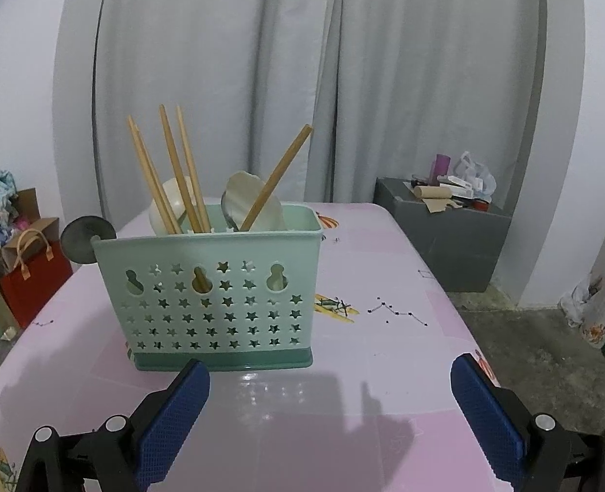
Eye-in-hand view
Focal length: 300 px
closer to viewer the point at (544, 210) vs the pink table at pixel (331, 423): the pink table at pixel (331, 423)
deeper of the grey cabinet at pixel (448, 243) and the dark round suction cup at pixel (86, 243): the grey cabinet
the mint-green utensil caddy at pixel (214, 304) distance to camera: 0.23 m
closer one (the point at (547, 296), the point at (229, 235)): the point at (229, 235)
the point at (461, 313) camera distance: 1.10 m
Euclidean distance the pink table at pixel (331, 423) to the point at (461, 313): 1.10 m
